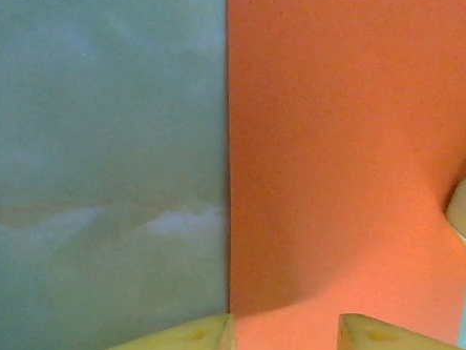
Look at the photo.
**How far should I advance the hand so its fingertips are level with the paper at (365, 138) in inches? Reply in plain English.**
Along where the gripper points, the separation between its tips and the paper at (365, 138) is 1 in.

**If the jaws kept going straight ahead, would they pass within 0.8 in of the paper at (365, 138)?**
Nope.

